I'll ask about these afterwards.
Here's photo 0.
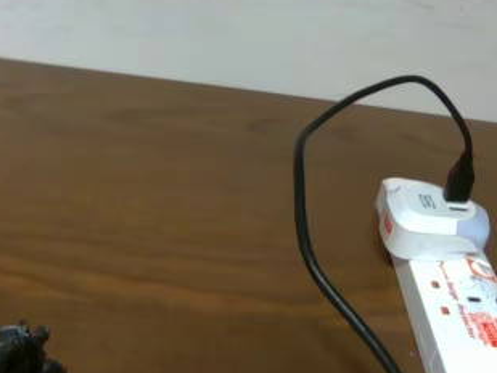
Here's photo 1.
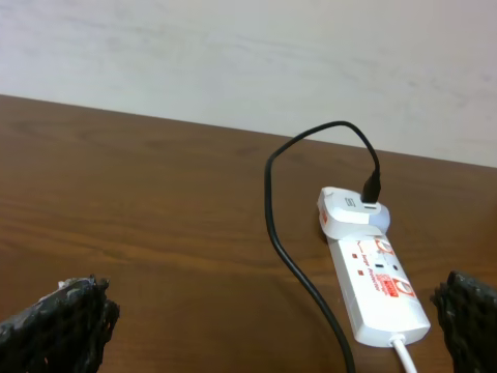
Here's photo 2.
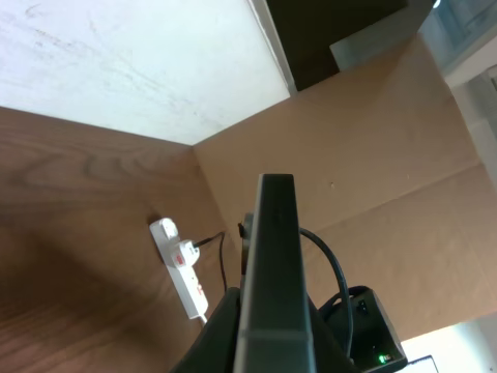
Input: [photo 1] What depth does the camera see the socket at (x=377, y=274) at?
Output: 30.6 centimetres
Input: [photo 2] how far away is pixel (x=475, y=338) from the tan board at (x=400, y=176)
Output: 298.1 centimetres
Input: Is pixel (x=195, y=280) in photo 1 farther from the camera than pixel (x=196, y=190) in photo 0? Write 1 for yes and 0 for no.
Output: 0
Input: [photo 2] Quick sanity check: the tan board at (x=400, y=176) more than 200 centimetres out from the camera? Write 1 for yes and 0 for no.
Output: 0
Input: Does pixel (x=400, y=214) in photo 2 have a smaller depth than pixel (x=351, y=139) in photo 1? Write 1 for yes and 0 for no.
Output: 0
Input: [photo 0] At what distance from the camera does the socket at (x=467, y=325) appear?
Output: 29.5 centimetres
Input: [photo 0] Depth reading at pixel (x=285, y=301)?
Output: 33.1 centimetres
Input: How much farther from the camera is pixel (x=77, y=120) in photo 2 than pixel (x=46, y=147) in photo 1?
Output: 13.2 centimetres
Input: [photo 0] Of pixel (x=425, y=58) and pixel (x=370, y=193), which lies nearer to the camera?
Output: pixel (x=370, y=193)
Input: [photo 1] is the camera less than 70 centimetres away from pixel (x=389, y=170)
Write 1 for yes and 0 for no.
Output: 1
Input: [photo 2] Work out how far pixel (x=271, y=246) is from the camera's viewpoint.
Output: 8.5 centimetres
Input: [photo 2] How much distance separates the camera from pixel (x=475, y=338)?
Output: 296.2 centimetres
